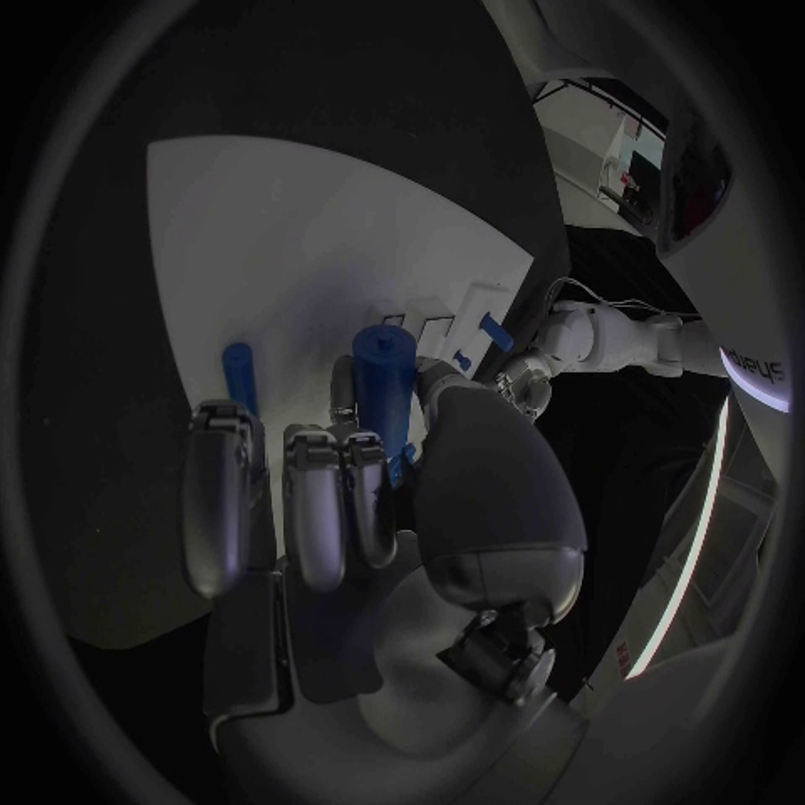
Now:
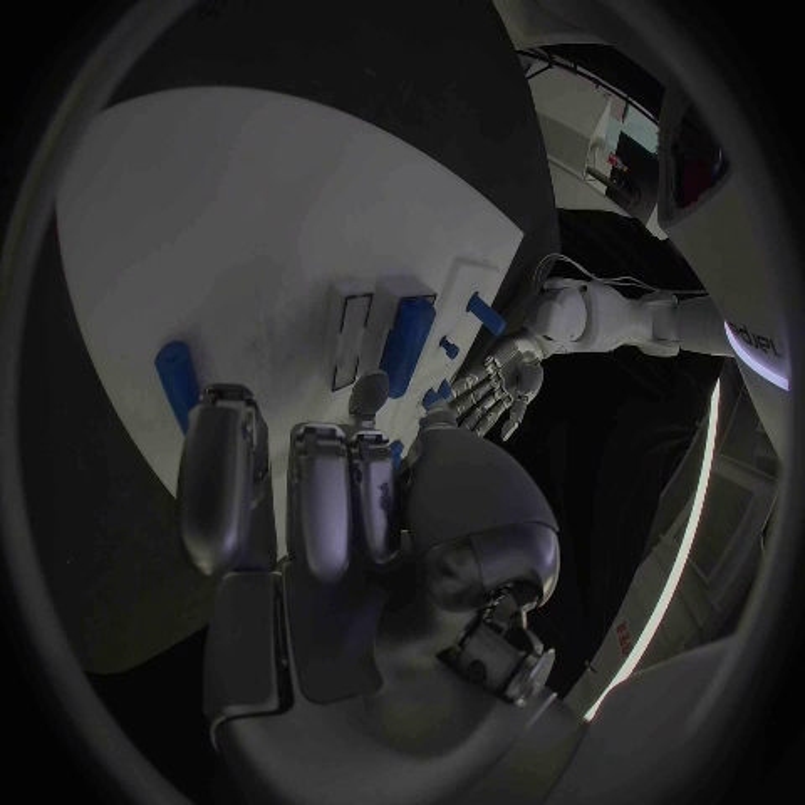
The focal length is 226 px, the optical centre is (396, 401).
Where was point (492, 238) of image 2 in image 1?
[503, 265]
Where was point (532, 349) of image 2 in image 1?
[541, 367]
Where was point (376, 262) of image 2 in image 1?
[405, 288]
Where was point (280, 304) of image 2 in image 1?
[328, 319]
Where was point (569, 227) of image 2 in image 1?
[581, 245]
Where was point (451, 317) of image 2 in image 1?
[465, 334]
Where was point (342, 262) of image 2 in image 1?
[379, 287]
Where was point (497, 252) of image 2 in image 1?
[508, 277]
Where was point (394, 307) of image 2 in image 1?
[421, 326]
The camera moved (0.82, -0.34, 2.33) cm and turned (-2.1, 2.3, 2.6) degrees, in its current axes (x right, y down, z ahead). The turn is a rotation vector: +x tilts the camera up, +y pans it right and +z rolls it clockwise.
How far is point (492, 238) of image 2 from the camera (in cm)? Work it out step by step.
Same point in image 1: (503, 265)
Lens distortion: too large to triangulate
Estimated depth ~ 18.0 cm
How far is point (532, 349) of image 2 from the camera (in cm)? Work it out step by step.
Same point in image 1: (541, 367)
Lens distortion: too large to triangulate
Estimated depth ~ 33.0 cm
